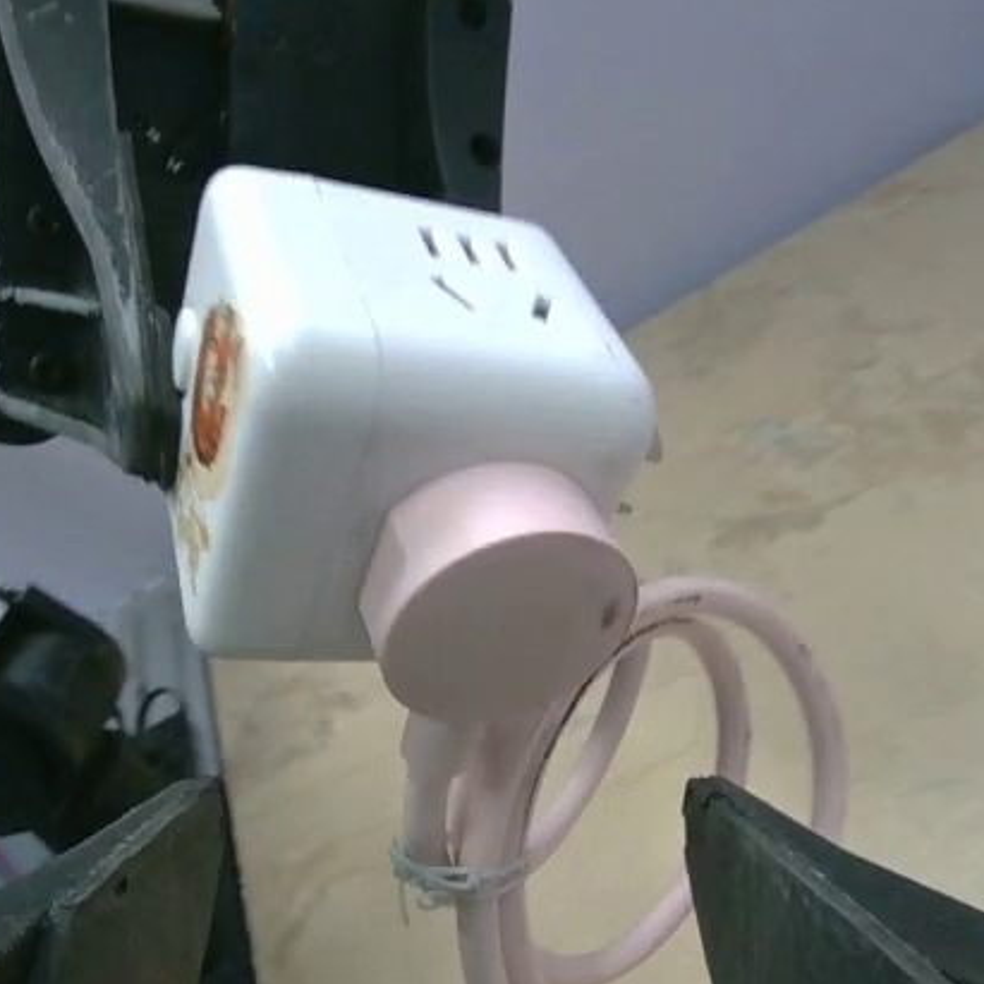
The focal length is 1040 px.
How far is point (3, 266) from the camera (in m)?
0.210
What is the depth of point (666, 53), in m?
0.717
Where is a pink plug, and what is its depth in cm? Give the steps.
Pixel: (501, 585)
Opposite edges: (369, 633), (619, 550)
Span in pixels = √((619 − 369)² + (633 − 550)²) = 263 px
True span ≈ 3.4 cm
Depth = focal length × true span / span in pixels = 1040 × 3.4 / 263 = 13.4 cm
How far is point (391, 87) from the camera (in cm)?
23.3
